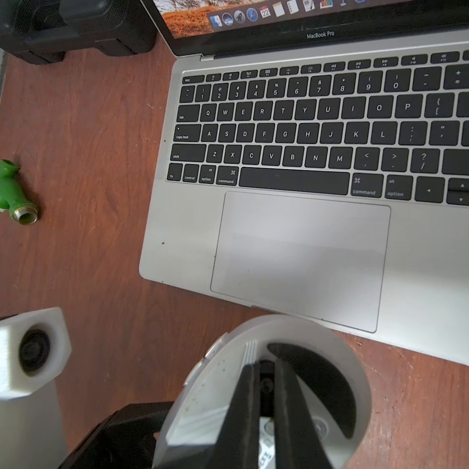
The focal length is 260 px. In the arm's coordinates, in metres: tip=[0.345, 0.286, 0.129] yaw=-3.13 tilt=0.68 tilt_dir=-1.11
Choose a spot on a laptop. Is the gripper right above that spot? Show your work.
Laptop: at (349, 196)
Where the gripper would land: (318, 322)
Offset right in the image ≈ 0.026 m
Offset up in the image ≈ 0.090 m
Image right, in the arm's axes = (cos(yaw), sin(yaw)) = (cos(-3.13), sin(-3.13)) = (-1.000, -0.012)
Image up, in the arm's axes = (-sin(yaw), cos(yaw)) = (0.012, -1.000)
Move = offset right × image right + offset up × image up = 0.026 × (-1.000, -0.012) + 0.090 × (0.012, -1.000) = (-0.025, -0.090) m
Goal = tip + move = (0.345, 0.286) + (-0.025, -0.090) = (0.320, 0.196) m
Distance to move = √((-0.025)² + (-0.090)²) = 0.093 m
Lined up (within 0.02 m)? 0.093 ≥ 0.02, so no
